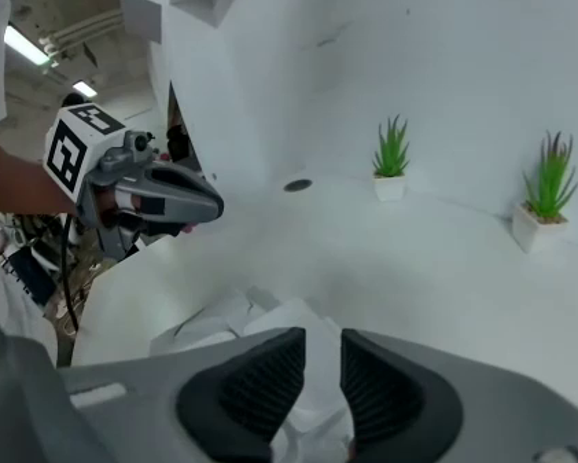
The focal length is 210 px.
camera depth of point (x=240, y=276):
274 millimeters
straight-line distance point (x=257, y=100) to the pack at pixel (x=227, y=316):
706 millimeters
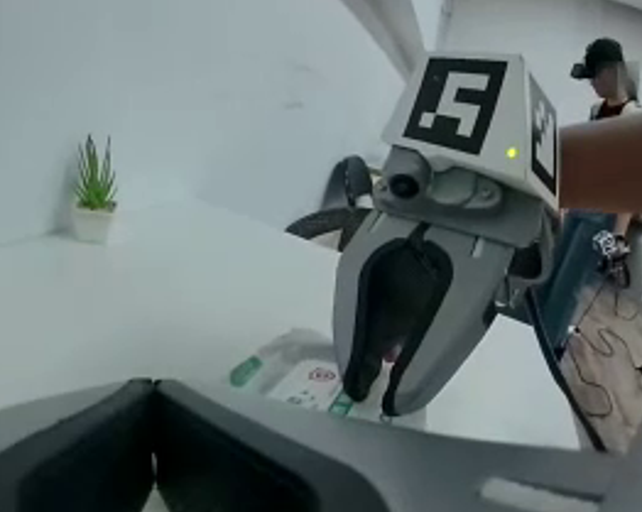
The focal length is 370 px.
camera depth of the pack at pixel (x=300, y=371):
271 millimeters
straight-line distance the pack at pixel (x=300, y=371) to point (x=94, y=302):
198 millimeters
